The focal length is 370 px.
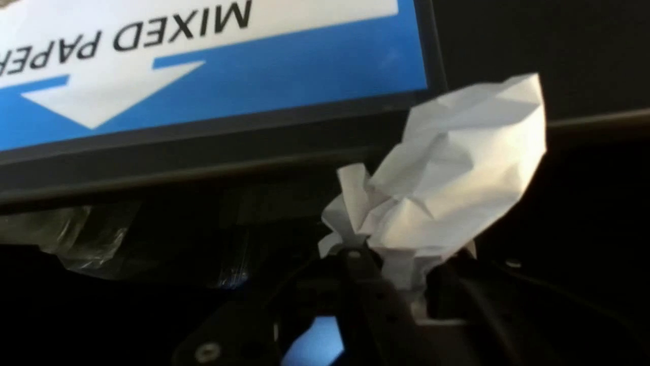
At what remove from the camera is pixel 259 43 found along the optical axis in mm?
160

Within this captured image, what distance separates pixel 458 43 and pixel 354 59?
39mm

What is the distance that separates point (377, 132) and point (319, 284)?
5.6 centimetres

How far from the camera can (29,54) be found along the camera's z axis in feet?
0.630

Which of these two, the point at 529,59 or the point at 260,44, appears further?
the point at 260,44

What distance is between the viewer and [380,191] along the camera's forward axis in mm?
134

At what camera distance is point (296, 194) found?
1.814 ft

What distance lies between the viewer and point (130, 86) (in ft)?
0.545

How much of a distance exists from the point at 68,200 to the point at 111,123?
3.8 cm

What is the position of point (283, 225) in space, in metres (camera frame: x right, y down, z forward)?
(-0.063, 0.060, 0.544)

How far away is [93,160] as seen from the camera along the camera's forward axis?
0.155 meters

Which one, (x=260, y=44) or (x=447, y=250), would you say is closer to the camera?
(x=447, y=250)

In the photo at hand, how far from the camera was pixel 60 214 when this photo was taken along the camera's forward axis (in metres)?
0.293

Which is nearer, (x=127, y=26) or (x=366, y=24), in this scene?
(x=366, y=24)

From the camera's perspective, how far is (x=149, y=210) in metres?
0.380

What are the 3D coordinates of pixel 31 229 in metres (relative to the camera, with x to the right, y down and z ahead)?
(-0.221, 0.033, 0.279)

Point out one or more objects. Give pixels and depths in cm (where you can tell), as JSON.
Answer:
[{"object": "bin", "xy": [213, 117], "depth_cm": 14.9}, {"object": "crumpled paper", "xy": [451, 167]}]
